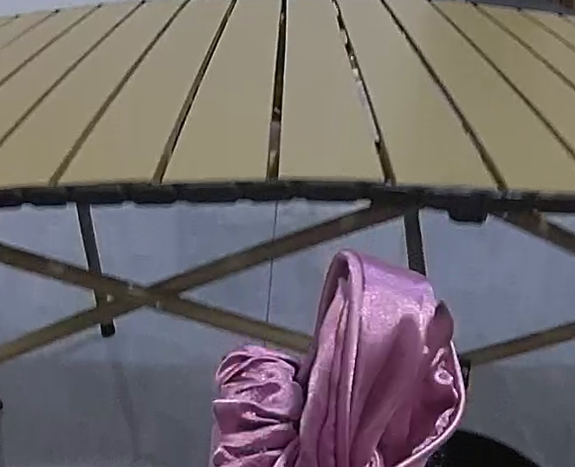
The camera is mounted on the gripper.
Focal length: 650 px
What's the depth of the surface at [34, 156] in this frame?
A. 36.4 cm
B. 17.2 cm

A

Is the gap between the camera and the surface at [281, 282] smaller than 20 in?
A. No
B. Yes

A

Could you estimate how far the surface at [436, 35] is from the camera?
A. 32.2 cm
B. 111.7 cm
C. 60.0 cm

C

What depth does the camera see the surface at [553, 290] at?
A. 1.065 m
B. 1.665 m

A

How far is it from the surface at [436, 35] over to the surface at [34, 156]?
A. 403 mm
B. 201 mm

A

